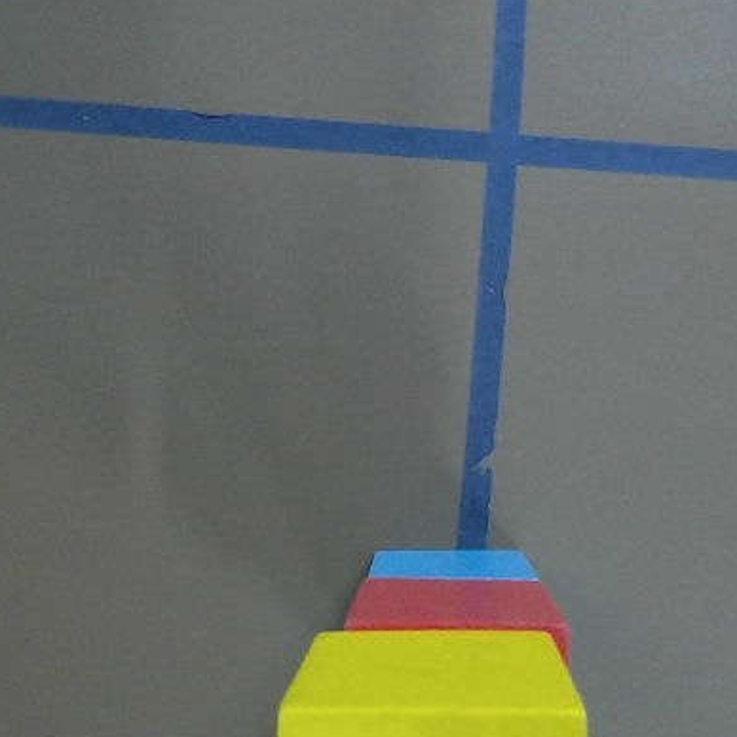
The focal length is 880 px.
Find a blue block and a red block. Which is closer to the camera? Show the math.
Blue block: pixel (496, 561), depth: about 27.0 cm
Red block: pixel (378, 614), depth: about 20.2 cm
Comparison: 20.2 < 27.0
Answer: red block
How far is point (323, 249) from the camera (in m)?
0.288
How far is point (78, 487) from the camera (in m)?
0.288
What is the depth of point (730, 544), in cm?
29.3
